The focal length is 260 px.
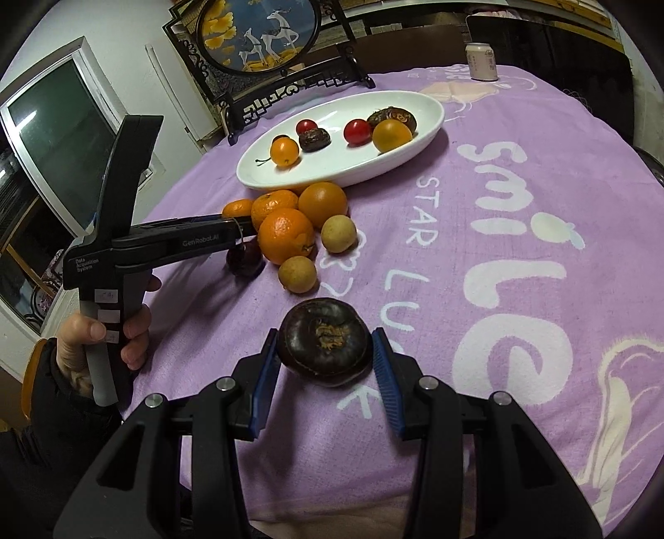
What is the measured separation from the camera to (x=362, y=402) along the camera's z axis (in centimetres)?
10.8

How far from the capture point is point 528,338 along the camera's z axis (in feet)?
0.310

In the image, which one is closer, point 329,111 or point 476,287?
point 476,287

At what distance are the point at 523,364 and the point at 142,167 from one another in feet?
0.772

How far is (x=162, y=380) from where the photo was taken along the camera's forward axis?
153mm

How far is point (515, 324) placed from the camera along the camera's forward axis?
10.2 cm

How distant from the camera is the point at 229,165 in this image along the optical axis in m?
0.407

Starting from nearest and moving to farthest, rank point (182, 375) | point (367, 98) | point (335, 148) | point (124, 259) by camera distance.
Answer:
point (124, 259)
point (182, 375)
point (335, 148)
point (367, 98)

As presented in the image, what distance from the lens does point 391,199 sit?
0.197 meters

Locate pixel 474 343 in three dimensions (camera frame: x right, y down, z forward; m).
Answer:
(0.071, 0.036, 0.106)

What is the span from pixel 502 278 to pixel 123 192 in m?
0.228

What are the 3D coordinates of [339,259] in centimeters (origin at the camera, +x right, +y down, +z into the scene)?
(0.7, -0.8, 17.5)

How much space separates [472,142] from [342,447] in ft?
0.925

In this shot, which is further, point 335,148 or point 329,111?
point 329,111

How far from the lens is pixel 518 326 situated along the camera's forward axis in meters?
0.100

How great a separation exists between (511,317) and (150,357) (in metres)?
0.263

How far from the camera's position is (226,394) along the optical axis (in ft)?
0.232

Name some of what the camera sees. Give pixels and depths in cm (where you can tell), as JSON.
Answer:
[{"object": "can", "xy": [481, 59]}, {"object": "dark cherry", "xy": [245, 257], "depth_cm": 18.1}, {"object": "dark water chestnut", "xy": [325, 341]}, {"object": "black stand", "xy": [265, 37]}, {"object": "tangerines", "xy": [286, 234], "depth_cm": 16.7}]
